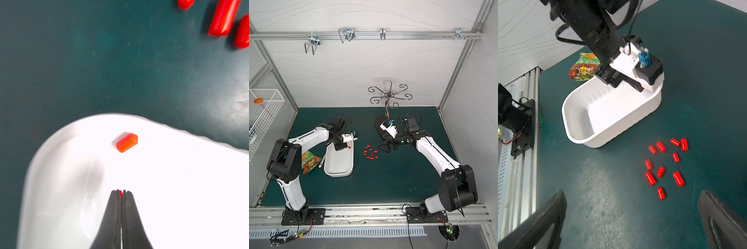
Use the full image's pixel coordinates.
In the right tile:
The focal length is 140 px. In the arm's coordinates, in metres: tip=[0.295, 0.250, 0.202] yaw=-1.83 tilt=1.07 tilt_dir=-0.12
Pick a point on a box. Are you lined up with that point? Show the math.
Box: pixel (621, 129)
Going straight down, the gripper lands at: (657, 215)
Error right in the image ≈ -0.065 m
Error up in the image ≈ 0.160 m
Image right, in the arm's axes = (cos(yaw), sin(yaw)) = (cos(-1.83), sin(-1.83)) = (-0.256, -0.967)
Image up, in the arm's axes = (-sin(yaw), cos(yaw)) = (0.967, -0.256)
Move = error right × image right + error up × image up = -0.065 × (-0.256, -0.967) + 0.160 × (0.967, -0.256) = (0.171, 0.022) m
Goal = tip + move = (0.295, 0.250) + (0.171, 0.022) = (0.466, 0.272) m
Length of the move = √(0.171² + 0.022²) = 0.172 m
Lined up (within 0.02 m)? 0.172 ≥ 0.02, so no
